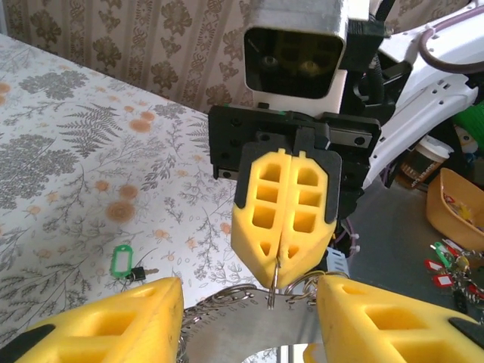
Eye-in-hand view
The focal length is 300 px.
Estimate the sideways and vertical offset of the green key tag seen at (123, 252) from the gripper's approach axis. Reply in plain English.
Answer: The alignment correction needed for the green key tag seen at (123, 252) in the gripper's own frame is 16.2 cm left and 18.0 cm down.
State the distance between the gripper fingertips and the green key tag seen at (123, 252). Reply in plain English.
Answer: The straight-line distance between the gripper tips and the green key tag seen at (123, 252) is 33.8 cm.
